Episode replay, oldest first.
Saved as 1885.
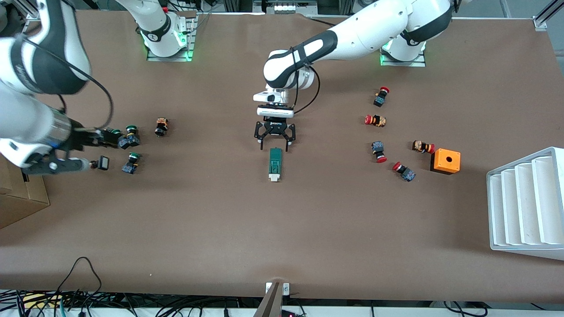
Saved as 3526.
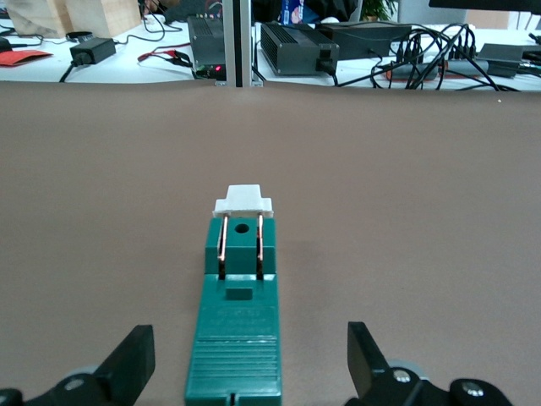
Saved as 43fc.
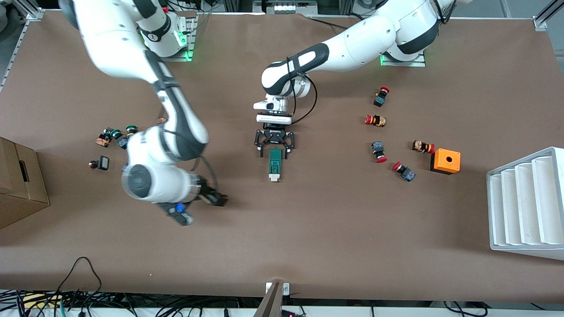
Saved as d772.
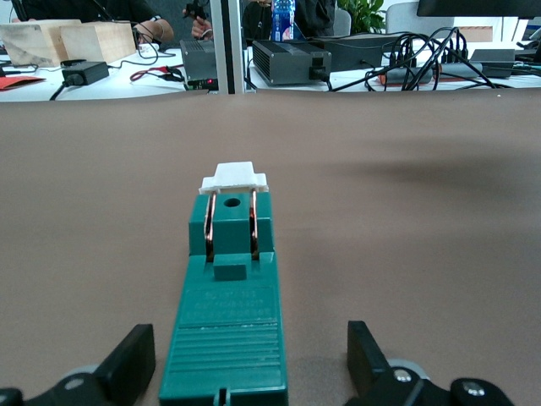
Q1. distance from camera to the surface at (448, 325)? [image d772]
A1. 162 millimetres, roughly.

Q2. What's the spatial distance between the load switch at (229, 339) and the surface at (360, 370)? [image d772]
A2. Somewhere around 52 millimetres.

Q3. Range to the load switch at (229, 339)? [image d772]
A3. 123 millimetres from the camera.

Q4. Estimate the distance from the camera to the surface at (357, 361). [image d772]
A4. Its depth is about 131 millimetres.

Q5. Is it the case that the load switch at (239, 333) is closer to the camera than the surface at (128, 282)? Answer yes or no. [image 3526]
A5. yes

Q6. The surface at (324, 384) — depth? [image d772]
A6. Roughly 138 millimetres.

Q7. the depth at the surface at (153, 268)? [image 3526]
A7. The depth is 234 millimetres.

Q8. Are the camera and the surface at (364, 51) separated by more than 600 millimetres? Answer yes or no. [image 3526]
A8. yes

